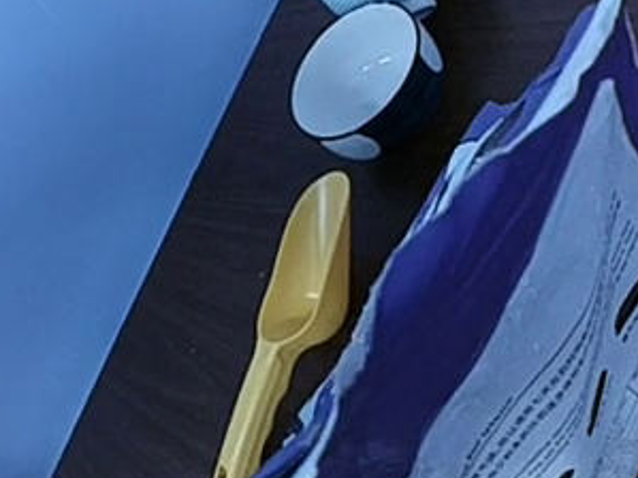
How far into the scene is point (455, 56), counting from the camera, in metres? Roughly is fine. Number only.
0.52
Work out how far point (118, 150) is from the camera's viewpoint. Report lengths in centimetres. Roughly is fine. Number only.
68
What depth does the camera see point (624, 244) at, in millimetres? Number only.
166
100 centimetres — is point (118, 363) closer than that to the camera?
Yes.
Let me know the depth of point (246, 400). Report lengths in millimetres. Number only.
471
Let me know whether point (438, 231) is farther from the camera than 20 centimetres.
No.
